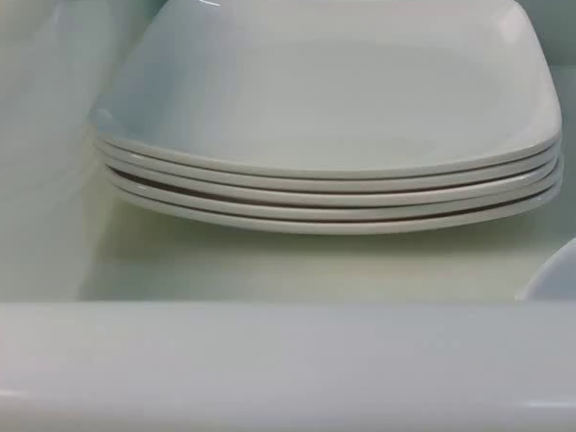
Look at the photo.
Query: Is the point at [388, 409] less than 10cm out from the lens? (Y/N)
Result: N
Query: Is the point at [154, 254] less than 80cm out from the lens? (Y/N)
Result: Y
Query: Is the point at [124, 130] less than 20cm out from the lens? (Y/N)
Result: N
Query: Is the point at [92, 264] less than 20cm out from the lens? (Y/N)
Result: N
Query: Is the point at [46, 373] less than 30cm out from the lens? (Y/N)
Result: Y
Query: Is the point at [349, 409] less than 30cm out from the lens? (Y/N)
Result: Y
